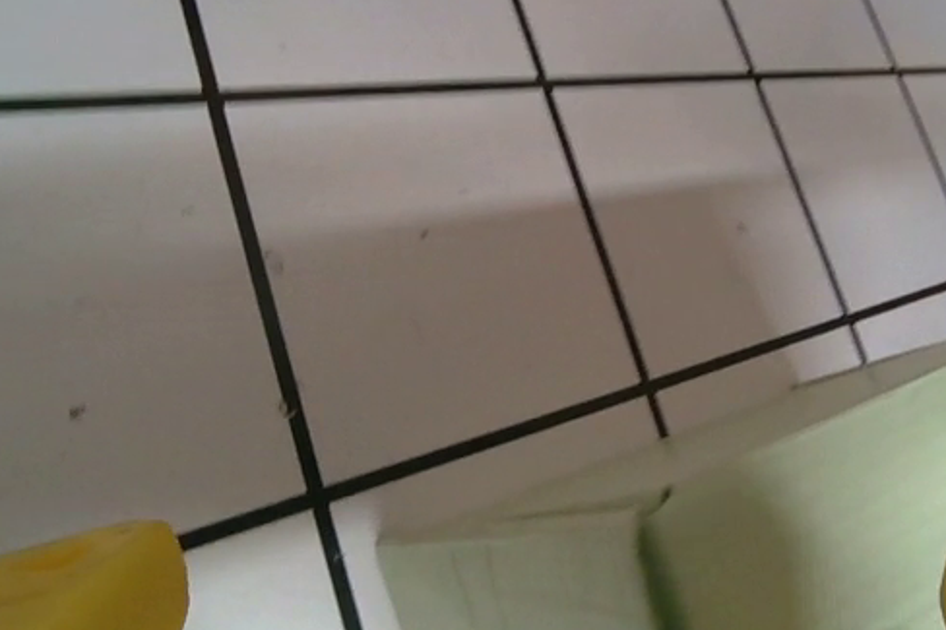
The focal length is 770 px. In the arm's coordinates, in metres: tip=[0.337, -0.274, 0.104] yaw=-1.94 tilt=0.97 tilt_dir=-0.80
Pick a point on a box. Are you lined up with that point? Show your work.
Box: pixel (789, 551)
Where the gripper would land if it went straight down: (339, 577)
Error right in the image: about 0.030 m
Error up in the image: about 0.002 m
Image right, in the arm's axes = (cos(yaw), sin(yaw)) = (cos(-1.94), sin(-1.94)) = (-0.361, -0.933)
Image up, in the arm's axes = (-sin(yaw), cos(yaw)) = (0.933, -0.361)
Move = error right * image right + error up * image up = 0.030 * (-0.361, -0.933) + 0.002 * (0.933, -0.361) = (-0.009, -0.029) m
New position = tip + move = (0.337, -0.274) + (-0.009, -0.029) = (0.328, -0.303) m
Distance to move = sqrt((-0.009)^2 + (-0.029)^2) = 0.030 m
Lined up (within 0.02 m)? 0.030 >= 0.02, so no
